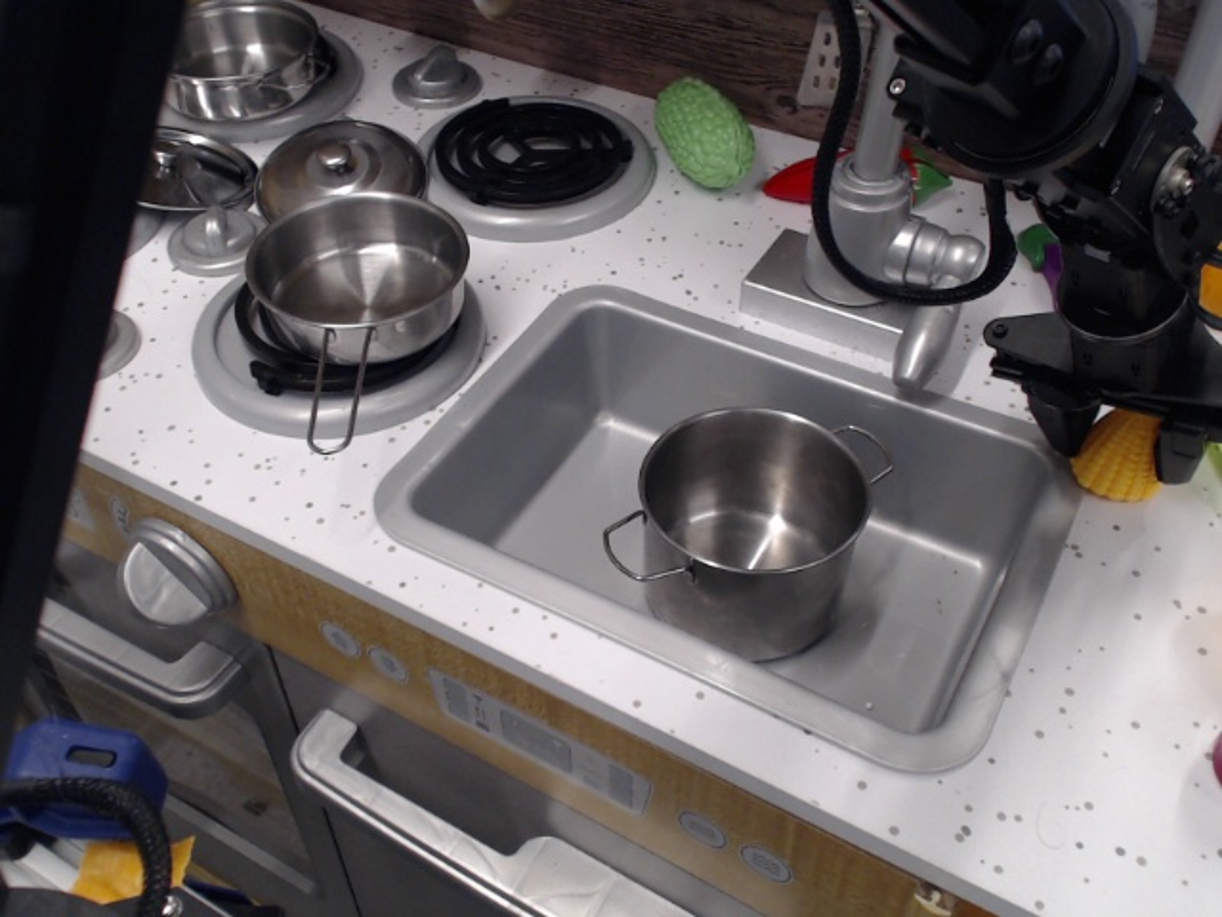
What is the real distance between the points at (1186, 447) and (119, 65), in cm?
40.0
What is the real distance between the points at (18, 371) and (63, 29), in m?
0.04
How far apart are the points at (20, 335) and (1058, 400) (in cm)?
38.9
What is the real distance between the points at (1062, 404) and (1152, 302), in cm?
7.9
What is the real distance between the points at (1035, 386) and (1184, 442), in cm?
5.6
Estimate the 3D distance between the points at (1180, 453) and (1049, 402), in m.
0.05
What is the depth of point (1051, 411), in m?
0.45
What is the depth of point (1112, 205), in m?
0.30
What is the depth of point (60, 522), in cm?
15.3
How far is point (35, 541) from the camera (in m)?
0.15
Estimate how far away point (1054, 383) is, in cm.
44.2
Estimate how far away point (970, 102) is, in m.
0.26
